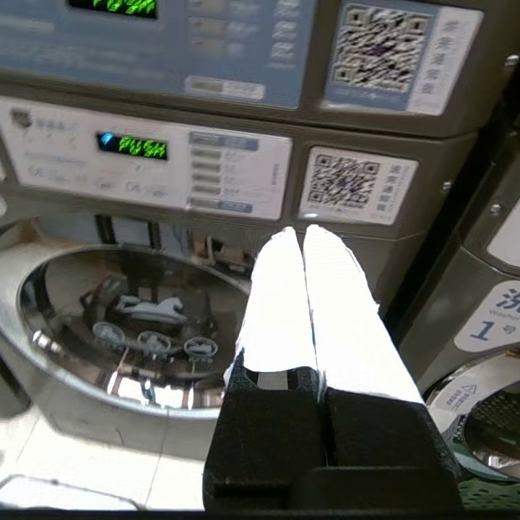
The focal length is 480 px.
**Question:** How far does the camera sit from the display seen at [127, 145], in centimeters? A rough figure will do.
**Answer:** 45 cm

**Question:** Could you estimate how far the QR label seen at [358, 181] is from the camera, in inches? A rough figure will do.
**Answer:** 18 in

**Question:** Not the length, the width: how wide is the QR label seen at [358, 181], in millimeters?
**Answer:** 100 mm

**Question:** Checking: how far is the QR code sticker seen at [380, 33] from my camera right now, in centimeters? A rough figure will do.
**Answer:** 35 cm

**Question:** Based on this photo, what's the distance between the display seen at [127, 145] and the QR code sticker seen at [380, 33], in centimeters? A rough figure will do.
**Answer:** 25 cm

